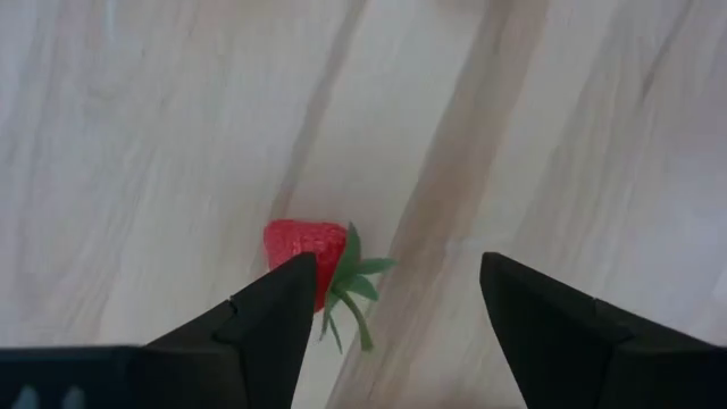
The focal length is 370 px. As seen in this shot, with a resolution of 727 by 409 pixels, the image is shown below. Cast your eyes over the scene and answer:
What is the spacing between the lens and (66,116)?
0.411 feet

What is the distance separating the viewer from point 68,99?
125mm

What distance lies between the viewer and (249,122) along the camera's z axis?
0.130 metres

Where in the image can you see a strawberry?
[307,248]

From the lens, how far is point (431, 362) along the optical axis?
0.151 m

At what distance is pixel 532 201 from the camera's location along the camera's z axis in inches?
5.64

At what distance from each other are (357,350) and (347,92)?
100 mm

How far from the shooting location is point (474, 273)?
0.146m

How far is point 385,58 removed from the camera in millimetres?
131

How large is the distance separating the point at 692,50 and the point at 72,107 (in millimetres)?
227

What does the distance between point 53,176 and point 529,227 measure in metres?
0.176

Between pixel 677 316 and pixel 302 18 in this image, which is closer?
pixel 302 18

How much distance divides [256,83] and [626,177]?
0.480 feet

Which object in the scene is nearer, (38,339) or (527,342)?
(527,342)

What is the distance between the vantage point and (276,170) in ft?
0.439

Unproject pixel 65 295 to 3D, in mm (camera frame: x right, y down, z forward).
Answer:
(-112, 33, 135)

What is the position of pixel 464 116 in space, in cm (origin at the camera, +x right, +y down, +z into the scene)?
(3.6, -3.4, 13.6)

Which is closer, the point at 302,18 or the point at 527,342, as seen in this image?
the point at 527,342
